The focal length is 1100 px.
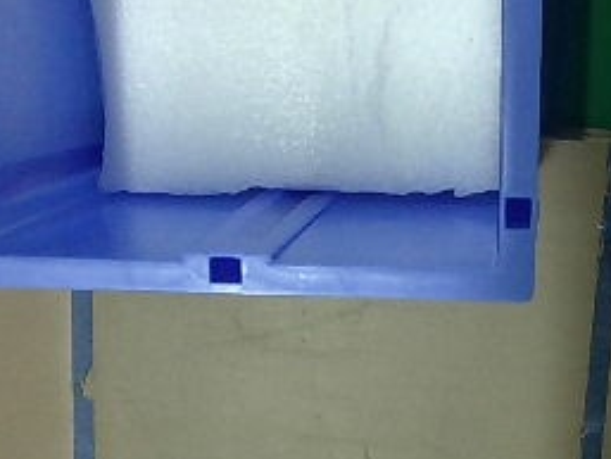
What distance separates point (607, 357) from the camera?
0.490 meters

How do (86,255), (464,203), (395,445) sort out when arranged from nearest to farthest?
(86,255)
(464,203)
(395,445)

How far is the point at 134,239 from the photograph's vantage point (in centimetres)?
40.6

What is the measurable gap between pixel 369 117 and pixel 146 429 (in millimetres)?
191

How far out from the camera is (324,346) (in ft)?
1.683

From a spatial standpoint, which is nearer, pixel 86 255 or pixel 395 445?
pixel 86 255

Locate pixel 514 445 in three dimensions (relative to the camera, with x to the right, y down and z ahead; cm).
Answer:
(9.7, 10.1, 50.5)

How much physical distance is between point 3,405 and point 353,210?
0.691ft

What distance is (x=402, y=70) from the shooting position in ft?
1.478

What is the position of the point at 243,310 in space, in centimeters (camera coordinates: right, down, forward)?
(-2.8, 3.7, 51.7)

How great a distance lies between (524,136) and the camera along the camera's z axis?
342mm

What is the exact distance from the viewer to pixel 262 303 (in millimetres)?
515

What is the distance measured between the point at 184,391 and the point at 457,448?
0.430 feet

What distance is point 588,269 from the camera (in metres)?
0.484

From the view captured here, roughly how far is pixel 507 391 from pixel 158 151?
188 mm

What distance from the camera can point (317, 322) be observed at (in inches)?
20.14

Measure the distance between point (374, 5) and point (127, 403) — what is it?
8.75 inches

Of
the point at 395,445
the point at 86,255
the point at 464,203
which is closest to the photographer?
the point at 86,255

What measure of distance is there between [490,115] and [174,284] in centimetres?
15.5

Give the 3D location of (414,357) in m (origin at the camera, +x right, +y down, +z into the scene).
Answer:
(0.050, 0.059, 0.506)

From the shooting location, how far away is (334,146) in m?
0.461

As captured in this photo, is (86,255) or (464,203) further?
(464,203)
